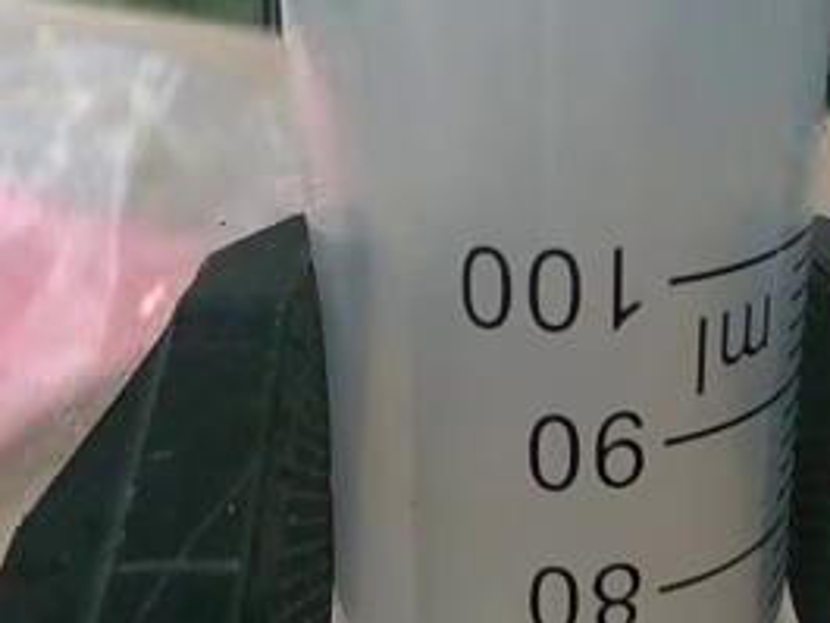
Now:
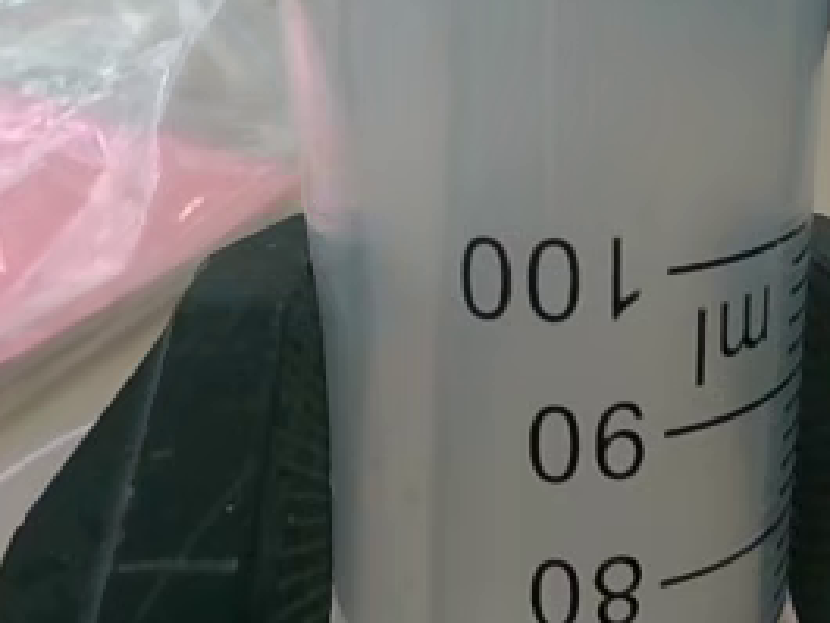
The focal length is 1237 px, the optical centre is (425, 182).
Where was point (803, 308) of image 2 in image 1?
on the gripper
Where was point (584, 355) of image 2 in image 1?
moved
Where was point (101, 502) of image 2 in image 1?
on the gripper
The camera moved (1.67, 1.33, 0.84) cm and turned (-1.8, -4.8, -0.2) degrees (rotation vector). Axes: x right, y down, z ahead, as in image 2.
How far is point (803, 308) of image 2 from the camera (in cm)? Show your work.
Same point in image 1: it moves with the camera, so can't triangulate
Depth by eye ≈ 8.3 cm
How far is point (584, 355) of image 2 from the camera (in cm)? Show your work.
Same point in image 1: it moved, so can't triangulate
Depth by eye ≈ 7.5 cm
